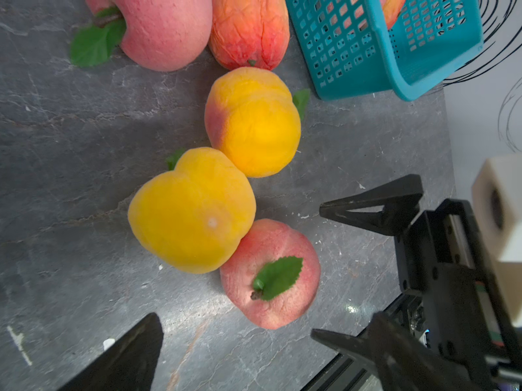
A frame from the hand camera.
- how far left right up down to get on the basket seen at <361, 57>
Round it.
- 9 centimetres right and 11 centimetres up
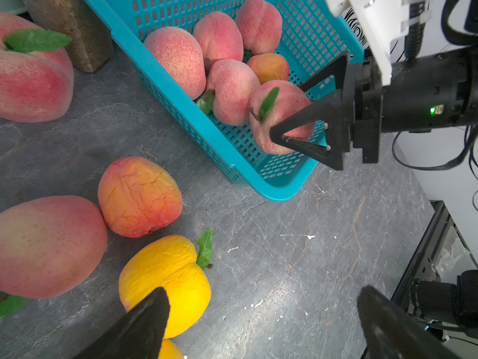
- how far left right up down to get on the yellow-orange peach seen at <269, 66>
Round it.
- 1 centimetre right and 10 centimetres up
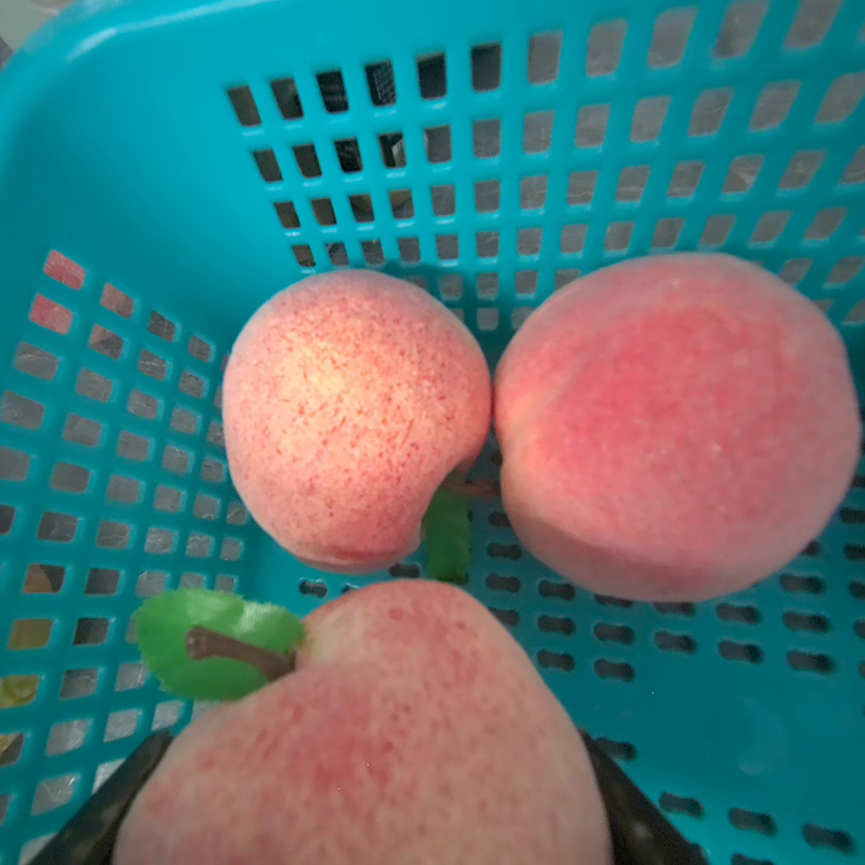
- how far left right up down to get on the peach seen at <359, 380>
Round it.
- 0 centimetres left and 5 centimetres up
